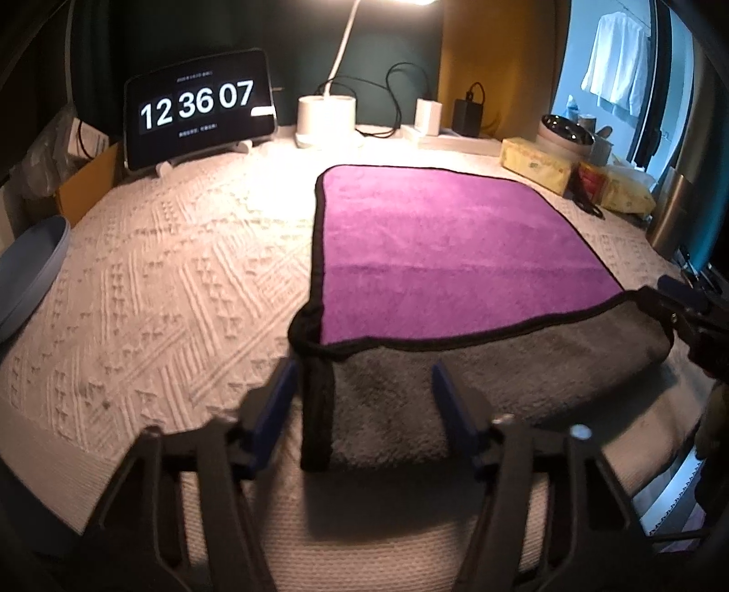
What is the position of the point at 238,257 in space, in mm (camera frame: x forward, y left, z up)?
(190, 91, 28)

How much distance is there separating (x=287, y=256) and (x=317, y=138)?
27.4 cm

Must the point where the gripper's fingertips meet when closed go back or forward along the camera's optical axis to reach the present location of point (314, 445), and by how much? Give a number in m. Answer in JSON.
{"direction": "back", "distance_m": 0.041}

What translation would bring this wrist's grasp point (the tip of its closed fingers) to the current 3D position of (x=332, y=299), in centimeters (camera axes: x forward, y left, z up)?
(3.3, 1.7, 3.2)

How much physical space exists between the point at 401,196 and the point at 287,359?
204 mm

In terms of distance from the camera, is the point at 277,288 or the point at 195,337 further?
the point at 277,288

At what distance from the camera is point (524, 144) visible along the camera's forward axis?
352 mm

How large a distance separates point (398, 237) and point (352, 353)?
116mm

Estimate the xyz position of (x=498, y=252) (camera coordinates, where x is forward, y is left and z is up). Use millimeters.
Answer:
(209, -112, 35)

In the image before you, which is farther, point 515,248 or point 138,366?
point 515,248

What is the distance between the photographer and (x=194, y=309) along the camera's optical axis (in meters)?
0.153

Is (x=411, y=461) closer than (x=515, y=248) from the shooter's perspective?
Yes

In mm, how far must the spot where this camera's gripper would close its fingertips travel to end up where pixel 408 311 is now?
47

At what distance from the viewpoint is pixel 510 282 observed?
0.185 m

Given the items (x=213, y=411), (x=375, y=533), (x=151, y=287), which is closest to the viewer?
(x=375, y=533)

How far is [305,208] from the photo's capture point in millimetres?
241

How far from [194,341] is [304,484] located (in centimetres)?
9.9

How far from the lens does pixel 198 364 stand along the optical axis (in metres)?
0.129

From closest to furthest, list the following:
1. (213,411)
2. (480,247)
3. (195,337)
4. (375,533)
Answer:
(375,533), (213,411), (195,337), (480,247)

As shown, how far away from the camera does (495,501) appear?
0.044 metres

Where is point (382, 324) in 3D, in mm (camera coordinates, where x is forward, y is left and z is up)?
(153, -11, -16)

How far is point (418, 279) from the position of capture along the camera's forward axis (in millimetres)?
180

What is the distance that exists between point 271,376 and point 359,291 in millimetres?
83

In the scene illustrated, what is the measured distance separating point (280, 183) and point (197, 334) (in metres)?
0.197

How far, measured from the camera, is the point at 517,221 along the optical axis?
0.821ft

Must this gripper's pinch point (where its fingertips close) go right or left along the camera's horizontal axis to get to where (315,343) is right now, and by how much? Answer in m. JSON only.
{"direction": "left", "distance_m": 0.023}

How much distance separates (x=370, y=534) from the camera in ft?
0.270
